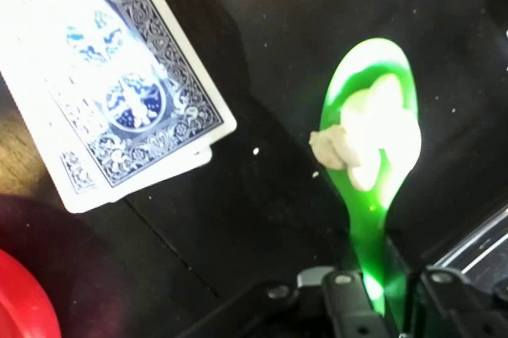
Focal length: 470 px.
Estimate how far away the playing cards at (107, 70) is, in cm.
19.1
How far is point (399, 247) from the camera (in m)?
0.15
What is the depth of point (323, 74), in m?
0.20
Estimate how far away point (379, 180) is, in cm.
15.0
